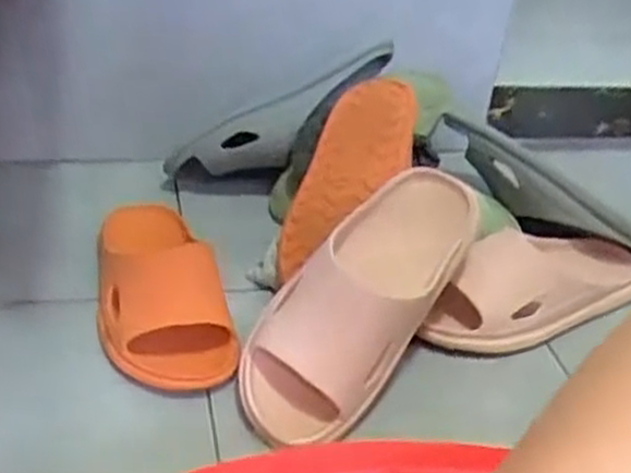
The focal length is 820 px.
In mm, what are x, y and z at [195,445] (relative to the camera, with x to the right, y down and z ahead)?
(-91, 158, 617)

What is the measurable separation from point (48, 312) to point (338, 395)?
0.273m

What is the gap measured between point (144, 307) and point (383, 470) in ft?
1.242

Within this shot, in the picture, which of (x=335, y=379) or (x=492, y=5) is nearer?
(x=335, y=379)

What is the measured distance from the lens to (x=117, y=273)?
27.30 inches

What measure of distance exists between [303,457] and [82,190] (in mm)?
649

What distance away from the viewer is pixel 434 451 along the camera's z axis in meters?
0.382

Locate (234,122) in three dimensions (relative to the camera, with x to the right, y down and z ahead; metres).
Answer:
(-0.085, -0.119, 0.855)

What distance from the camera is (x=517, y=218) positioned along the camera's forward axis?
2.668ft

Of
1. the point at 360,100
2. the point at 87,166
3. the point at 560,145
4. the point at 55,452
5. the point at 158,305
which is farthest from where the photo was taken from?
the point at 560,145

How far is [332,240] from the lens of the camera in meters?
0.655

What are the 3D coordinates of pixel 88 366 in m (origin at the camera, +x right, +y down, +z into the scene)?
(-0.181, 0.104, 0.651)

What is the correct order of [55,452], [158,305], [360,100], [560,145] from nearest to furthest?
[55,452]
[158,305]
[360,100]
[560,145]

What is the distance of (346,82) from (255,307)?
30.2cm

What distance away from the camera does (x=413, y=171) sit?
710 mm

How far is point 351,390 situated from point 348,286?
8.6cm

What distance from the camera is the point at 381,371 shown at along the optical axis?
608mm

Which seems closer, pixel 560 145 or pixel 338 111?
pixel 338 111

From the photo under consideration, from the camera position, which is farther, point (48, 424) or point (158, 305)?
point (158, 305)

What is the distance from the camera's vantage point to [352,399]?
0.598 metres

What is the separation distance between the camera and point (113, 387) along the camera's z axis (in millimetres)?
630

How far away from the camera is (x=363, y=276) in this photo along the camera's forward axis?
0.652 m

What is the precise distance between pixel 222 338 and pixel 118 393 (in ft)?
0.302
